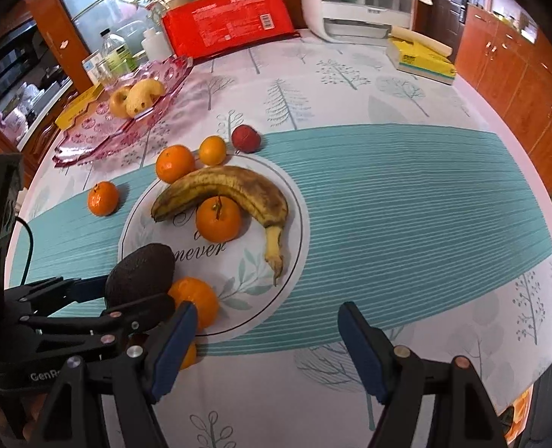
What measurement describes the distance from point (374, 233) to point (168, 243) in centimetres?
19.4

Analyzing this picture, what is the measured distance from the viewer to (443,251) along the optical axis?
0.177 metres

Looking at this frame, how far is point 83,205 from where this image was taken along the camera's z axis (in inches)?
10.18

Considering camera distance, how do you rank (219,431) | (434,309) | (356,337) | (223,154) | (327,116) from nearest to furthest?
(356,337), (219,431), (434,309), (223,154), (327,116)

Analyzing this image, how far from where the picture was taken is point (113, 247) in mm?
217

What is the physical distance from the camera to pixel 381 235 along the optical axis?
0.630 ft

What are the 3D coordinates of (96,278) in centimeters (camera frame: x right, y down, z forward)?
(-15.3, 4.3, 14.9)

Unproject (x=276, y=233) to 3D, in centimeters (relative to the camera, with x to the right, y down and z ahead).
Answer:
(0.0, 0.8, 18.5)

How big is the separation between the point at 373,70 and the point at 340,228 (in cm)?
34.6

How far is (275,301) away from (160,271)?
0.314 feet

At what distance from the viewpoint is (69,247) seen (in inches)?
8.94

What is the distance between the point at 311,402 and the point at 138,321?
13.6cm

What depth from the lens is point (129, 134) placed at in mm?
228

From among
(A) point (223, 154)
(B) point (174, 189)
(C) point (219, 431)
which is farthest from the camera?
(A) point (223, 154)

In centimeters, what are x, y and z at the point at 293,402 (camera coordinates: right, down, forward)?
(1.5, 13.4, 13.6)

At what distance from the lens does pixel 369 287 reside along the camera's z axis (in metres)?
0.172

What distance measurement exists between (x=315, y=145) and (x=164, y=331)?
23.3cm

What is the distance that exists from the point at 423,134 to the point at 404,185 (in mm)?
110

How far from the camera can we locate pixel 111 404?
5.25 inches

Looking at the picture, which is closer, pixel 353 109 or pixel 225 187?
pixel 225 187

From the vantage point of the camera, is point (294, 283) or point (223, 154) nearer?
point (294, 283)

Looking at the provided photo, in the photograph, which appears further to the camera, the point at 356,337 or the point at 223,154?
the point at 223,154

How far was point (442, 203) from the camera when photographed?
20.0 cm
